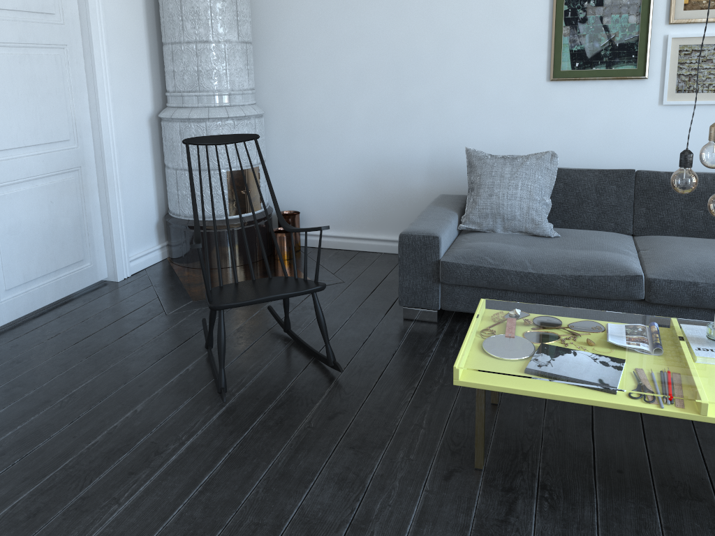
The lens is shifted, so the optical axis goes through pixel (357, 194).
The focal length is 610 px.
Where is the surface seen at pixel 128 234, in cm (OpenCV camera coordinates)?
(-152, 26, 409)

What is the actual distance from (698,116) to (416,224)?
1845 mm

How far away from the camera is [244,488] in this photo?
199 cm

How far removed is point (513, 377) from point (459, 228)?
5.42 ft

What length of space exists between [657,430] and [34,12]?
360 centimetres

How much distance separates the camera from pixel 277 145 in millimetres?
4599

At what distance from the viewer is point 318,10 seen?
428cm

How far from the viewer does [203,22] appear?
155 inches

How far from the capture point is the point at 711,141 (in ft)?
5.82

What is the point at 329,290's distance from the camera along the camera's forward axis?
3.74 meters

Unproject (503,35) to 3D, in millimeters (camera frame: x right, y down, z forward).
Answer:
(931, -1015, 3913)

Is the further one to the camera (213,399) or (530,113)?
(530,113)

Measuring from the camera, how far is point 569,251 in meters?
3.13

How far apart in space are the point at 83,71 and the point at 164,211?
3.79 ft

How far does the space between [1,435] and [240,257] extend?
205cm

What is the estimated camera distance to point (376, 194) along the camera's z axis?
442 cm

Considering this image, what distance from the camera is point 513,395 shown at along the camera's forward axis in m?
2.51

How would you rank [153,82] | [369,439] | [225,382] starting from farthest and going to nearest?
[153,82] → [225,382] → [369,439]

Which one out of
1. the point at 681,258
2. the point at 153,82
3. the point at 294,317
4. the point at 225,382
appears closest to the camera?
the point at 225,382

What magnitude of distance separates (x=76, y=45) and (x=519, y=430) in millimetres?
3187

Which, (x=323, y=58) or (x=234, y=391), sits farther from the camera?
(x=323, y=58)

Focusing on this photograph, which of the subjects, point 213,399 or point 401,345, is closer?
point 213,399

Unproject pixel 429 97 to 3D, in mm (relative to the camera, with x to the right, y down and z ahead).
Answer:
(483, -658, 4151)
